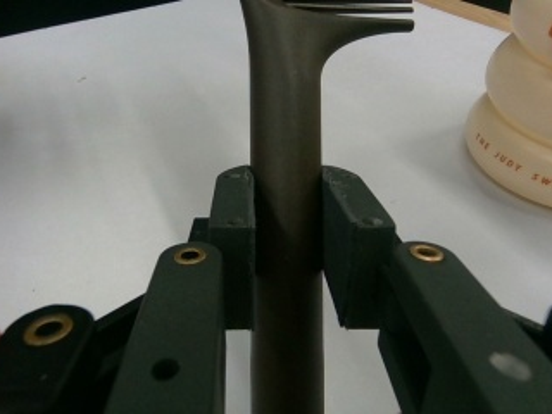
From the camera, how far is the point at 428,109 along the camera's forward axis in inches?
10.49

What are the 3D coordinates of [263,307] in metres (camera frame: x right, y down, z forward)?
(-0.003, 0.026, 0.095)

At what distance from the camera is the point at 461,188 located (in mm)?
209

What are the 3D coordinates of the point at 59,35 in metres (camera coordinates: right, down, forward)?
(-0.231, -0.183, 0.386)

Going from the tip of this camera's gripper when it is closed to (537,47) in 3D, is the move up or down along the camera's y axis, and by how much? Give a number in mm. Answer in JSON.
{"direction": "up", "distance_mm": 75}

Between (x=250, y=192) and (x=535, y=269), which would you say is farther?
(x=535, y=269)

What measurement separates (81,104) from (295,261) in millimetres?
263

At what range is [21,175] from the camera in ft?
0.740

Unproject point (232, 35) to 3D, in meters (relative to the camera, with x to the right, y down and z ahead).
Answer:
(-0.044, -0.171, 0.370)

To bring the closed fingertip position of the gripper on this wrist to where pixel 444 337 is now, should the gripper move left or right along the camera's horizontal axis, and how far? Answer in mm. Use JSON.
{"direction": "right", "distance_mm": 20}

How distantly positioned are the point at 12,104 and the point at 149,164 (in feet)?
0.504

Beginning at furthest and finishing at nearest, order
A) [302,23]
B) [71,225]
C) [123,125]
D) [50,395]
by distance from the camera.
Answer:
[123,125] → [71,225] → [302,23] → [50,395]

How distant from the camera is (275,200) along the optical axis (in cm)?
9.1

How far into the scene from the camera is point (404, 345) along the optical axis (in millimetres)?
68

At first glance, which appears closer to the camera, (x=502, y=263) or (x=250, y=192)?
(x=250, y=192)

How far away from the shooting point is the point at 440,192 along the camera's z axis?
207 mm

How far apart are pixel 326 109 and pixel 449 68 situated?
12.0cm

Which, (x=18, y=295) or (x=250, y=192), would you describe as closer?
(x=250, y=192)

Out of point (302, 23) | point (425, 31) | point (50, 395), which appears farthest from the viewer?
point (425, 31)

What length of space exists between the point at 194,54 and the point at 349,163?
0.202m

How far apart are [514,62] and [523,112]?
0.079 feet

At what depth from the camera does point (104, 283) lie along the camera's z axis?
0.169 metres

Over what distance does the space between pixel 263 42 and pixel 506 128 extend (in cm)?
15.7

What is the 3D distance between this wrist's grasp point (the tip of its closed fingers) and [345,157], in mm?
129

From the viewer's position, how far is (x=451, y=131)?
0.247 metres

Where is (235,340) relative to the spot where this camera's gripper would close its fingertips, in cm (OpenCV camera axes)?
(-2.0, 4.7, 3.6)

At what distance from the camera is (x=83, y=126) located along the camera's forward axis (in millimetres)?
262
